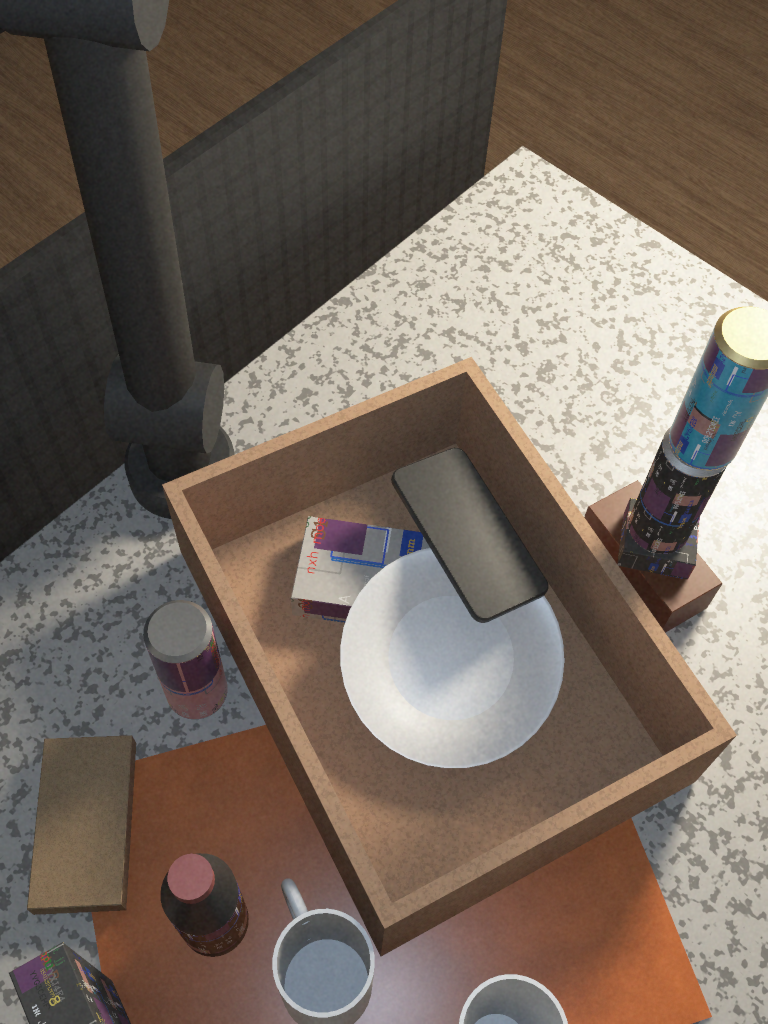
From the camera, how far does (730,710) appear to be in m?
0.99

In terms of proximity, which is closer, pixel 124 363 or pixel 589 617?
pixel 124 363

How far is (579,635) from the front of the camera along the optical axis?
101.9 centimetres

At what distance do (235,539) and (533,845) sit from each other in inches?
16.14

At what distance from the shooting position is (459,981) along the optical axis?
0.87m

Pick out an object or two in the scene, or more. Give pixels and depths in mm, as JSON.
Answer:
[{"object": "can", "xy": [670, 501], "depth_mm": 901}]

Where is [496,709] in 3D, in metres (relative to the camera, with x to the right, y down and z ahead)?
(0.095, 0.166, 0.955)

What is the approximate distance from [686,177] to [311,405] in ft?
5.10

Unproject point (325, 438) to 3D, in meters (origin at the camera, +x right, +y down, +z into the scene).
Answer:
(-0.051, -0.064, 0.993)

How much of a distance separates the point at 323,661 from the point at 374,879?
0.807 feet

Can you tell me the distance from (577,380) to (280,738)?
0.50 meters

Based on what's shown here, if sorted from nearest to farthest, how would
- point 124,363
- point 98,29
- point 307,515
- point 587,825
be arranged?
point 98,29 < point 587,825 < point 124,363 < point 307,515

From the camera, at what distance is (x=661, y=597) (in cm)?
98.7

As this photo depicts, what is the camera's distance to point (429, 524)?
973 millimetres

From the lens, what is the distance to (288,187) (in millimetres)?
1131

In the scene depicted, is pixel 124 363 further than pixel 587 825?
Yes

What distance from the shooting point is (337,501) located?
1083 mm

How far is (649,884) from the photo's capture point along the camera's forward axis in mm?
914
